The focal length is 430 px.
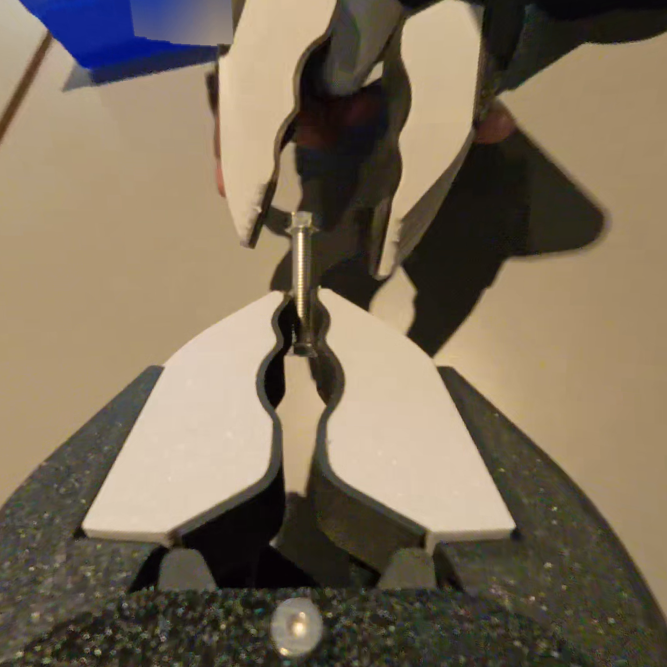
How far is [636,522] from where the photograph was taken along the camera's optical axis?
0.15 metres

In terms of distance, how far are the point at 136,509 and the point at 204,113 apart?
31.1cm

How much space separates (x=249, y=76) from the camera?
12.9 cm

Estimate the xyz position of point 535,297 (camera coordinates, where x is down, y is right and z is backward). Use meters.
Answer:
(-0.016, 0.086, -0.194)

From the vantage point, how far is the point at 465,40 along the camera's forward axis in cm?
14.3

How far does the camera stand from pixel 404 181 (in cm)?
13.9

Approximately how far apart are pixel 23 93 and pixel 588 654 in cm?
54.1

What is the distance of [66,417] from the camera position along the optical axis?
0.22 metres

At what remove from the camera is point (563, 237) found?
0.667 feet

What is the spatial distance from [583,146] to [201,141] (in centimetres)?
22.8

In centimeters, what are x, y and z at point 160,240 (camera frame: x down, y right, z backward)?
(-5.7, -10.8, -26.1)

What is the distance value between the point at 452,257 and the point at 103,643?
0.646 ft

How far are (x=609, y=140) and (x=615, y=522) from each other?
6.88 inches

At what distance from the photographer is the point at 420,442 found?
0.08m

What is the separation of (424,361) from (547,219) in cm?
14.5

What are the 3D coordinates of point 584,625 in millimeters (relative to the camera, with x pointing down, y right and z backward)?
(37, 31, -57)

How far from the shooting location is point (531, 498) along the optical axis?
72mm

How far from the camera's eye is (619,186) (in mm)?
208
